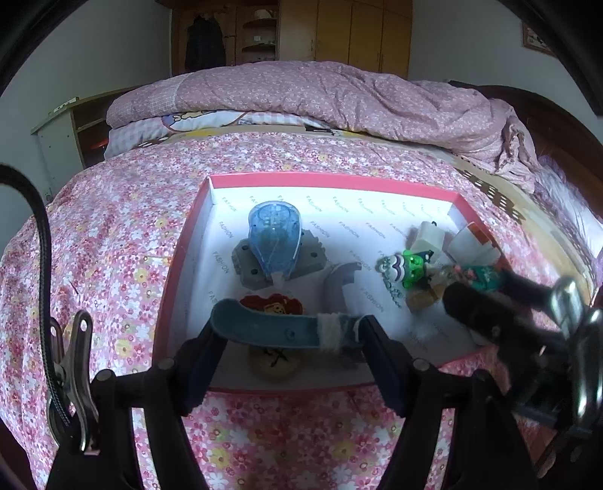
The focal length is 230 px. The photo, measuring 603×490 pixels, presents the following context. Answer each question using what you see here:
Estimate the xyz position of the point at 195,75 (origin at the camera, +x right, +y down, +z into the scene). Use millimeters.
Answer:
(-308, -579, 519)

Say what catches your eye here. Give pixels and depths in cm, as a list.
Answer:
- pink-rimmed box (181,248): 14.0 cm
- green toy (408,264): 15.6 cm
- rolled pink quilt (320,98): 54.2 cm
- lighter (481,274): 10.9 cm
- grey block (309,259): 16.7 cm
- blue tape dispenser (274,234): 16.1 cm

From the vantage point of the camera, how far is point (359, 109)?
1.798 feet

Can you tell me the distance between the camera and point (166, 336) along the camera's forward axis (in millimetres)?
106

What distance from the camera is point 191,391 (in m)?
0.065

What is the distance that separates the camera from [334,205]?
8.70 inches

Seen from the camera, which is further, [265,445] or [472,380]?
[265,445]

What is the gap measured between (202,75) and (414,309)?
0.801m

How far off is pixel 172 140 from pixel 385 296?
2.086 feet

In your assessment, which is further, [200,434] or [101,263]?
[101,263]

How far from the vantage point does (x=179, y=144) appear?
1.268 ft

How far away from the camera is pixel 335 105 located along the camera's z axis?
1.865ft

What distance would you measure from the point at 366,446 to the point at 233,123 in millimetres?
726

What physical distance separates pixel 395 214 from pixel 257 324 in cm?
18.9

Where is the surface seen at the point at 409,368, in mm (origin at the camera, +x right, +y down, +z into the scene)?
(44, 41, 70)

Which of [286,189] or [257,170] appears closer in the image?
[286,189]

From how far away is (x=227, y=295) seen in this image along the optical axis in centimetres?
15.1

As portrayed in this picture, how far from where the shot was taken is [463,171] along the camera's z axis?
49.3 centimetres
